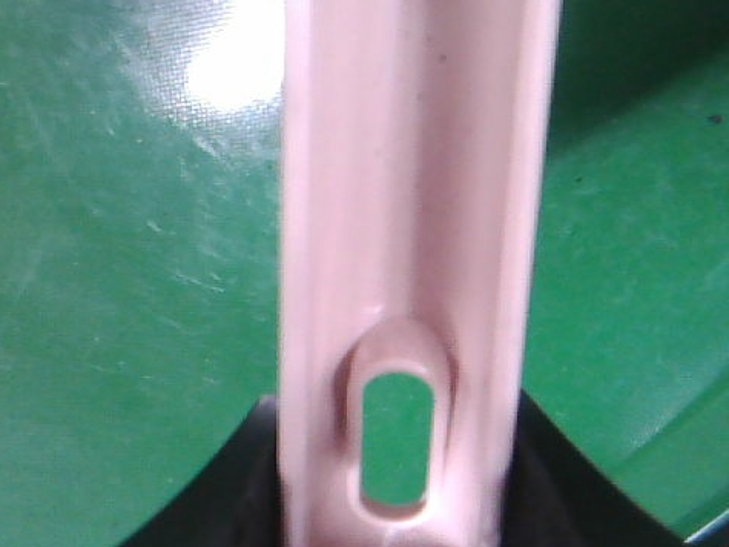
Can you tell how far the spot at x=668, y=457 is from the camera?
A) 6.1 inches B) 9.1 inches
B
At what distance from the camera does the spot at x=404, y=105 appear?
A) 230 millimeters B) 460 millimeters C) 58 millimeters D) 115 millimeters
D
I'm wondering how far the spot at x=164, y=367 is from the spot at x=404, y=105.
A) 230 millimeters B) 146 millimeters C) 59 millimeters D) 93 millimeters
B
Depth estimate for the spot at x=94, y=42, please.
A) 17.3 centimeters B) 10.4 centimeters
A
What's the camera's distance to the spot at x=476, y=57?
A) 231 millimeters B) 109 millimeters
B
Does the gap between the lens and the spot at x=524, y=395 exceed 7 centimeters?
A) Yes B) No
A
